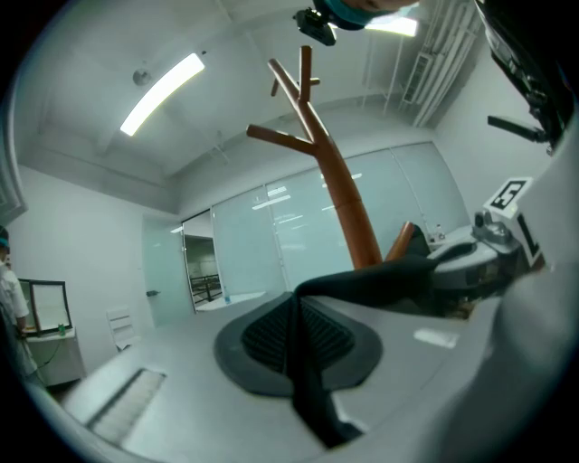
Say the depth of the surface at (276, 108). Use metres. 1.74
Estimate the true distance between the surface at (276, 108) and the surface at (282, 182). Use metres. 1.22
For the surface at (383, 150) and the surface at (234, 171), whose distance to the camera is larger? surface at (234, 171)
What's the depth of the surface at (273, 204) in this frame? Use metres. 2.07
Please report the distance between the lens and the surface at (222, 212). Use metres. 2.22
